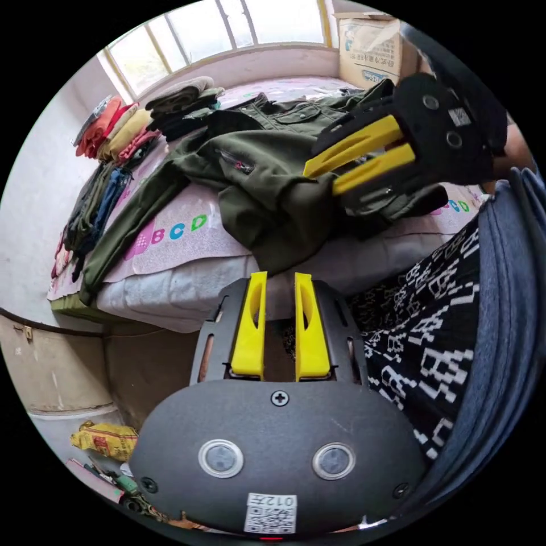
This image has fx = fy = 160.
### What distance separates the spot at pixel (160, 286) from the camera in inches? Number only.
13

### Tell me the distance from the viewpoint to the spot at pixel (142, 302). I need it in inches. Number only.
13

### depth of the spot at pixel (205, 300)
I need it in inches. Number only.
12

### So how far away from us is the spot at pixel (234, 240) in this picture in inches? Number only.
12

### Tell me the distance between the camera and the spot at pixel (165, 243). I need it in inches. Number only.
14

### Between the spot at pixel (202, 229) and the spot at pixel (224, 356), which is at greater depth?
spot at pixel (202, 229)

